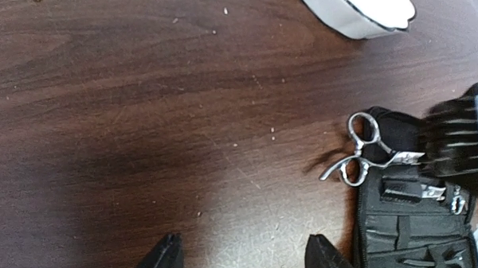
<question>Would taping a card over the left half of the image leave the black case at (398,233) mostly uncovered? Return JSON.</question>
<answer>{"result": "yes"}</answer>
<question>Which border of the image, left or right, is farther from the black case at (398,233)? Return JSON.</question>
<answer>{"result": "left"}</answer>
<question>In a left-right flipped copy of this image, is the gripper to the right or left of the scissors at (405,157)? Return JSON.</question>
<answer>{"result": "right"}</answer>
